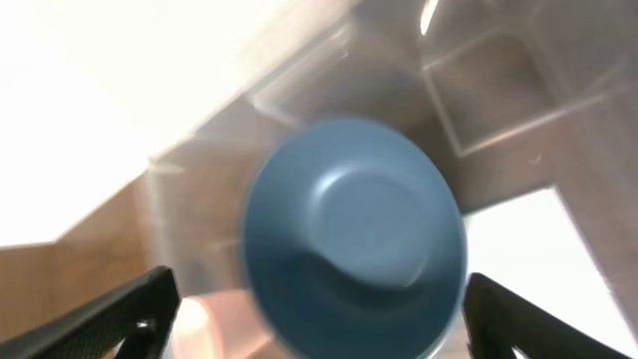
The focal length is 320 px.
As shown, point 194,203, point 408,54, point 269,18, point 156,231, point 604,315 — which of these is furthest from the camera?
point 156,231

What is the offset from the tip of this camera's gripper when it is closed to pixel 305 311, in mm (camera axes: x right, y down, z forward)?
(-8, 64, 145)

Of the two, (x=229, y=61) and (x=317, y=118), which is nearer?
(x=317, y=118)

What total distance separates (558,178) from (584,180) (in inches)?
0.50

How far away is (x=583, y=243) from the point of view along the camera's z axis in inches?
7.64

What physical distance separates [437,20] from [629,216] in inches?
7.08

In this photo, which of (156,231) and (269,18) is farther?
(156,231)

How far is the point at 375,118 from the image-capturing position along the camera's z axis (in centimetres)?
27.8

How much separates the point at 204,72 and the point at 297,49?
10.0 cm

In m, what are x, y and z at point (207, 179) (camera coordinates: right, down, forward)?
(-0.140, 0.002, 0.417)

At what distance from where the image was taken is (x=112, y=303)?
0.073m

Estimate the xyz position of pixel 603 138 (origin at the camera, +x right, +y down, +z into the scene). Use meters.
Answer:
(0.171, -0.024, 0.190)

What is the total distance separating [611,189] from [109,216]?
27.50 inches

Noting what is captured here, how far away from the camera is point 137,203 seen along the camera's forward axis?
533 millimetres

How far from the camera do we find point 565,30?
0.665 feet

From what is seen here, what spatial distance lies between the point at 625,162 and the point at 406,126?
135mm

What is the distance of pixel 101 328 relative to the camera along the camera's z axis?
66 millimetres

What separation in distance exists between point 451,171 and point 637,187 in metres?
0.101

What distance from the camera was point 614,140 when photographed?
0.615ft

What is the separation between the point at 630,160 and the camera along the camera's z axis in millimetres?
183

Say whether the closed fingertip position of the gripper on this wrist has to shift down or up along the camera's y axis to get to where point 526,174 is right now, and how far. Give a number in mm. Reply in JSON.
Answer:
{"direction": "up", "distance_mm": 38}

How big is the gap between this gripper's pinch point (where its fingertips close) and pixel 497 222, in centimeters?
17.8

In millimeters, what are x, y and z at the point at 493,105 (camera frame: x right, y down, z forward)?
(124, -51, 225)

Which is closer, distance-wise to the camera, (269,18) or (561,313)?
(561,313)

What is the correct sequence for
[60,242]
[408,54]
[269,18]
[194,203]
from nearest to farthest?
[408,54] → [269,18] → [194,203] → [60,242]

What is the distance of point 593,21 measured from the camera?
0.195m

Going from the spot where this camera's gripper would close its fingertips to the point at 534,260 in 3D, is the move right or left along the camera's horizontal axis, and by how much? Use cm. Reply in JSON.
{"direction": "right", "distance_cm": 14.2}
